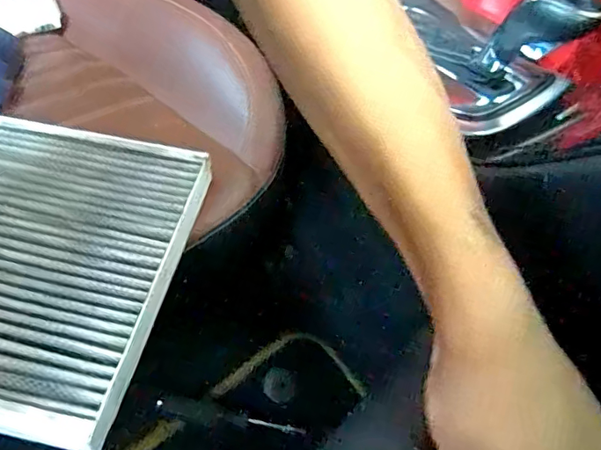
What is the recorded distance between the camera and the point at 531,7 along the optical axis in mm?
377

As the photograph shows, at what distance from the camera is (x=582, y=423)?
21.9 centimetres

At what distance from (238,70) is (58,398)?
0.343m

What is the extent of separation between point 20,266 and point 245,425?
0.322 metres

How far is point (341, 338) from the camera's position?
61.5 cm

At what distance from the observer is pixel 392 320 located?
0.603 metres

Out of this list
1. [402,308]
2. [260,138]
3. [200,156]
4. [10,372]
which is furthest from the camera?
[402,308]

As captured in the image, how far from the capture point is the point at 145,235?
0.380 metres

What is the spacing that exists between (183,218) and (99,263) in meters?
0.070

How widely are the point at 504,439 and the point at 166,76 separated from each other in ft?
1.634

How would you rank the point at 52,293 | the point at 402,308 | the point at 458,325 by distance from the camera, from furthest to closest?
the point at 402,308 > the point at 52,293 > the point at 458,325

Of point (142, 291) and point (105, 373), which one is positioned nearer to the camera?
point (105, 373)

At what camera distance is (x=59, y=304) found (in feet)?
1.101

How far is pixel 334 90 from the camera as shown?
221 mm

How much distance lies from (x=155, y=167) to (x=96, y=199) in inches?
2.12

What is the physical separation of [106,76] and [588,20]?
495 mm

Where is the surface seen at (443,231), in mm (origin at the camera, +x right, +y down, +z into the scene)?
(57, 2, 205)

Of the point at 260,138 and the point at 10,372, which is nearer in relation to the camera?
the point at 10,372

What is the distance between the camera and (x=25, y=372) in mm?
307

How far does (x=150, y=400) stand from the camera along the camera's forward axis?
566 millimetres

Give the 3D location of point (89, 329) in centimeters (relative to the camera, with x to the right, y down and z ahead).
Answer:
(-13.8, 6.7, 32.8)

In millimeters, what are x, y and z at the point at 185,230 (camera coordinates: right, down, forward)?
(-90, 4, 387)
